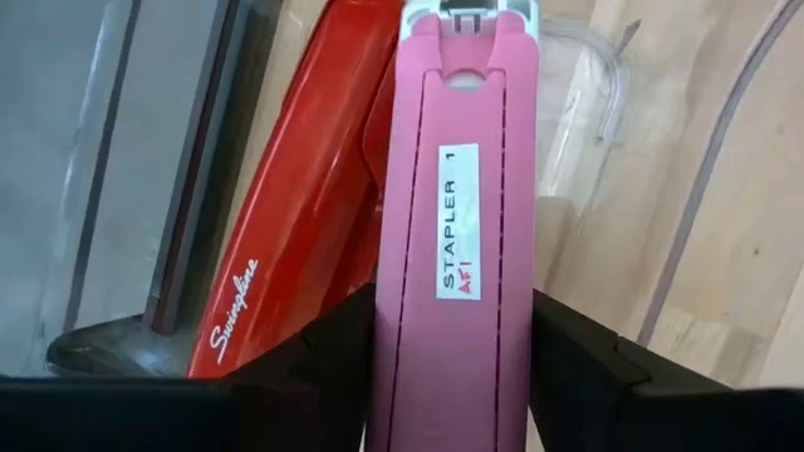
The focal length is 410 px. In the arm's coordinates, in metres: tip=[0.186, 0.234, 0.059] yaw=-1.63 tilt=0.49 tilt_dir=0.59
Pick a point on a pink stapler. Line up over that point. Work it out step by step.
Pink stapler: at (454, 226)
Going straight down, the gripper lands at: (443, 300)
Error right in the picture ≈ 0.008 m
Error up in the picture ≈ 0.019 m
Picture right, in the arm's axes = (cos(yaw), sin(yaw)) = (cos(-1.63), sin(-1.63)) = (-0.059, -0.998)
Picture up, in the arm's axes = (-sin(yaw), cos(yaw)) = (0.998, -0.059)
Move = error right × picture right + error up × picture up = 0.008 × (-0.059, -0.998) + 0.019 × (0.998, -0.059) = (0.018, -0.009) m
Goal = tip + move = (0.186, 0.234) + (0.018, -0.009) = (0.204, 0.225) m
Length of the move = √(0.018² + (-0.009)²) = 0.02012 m
Already lined up (within 0.02 m)? 0.02012 ≥ 0.02, so no
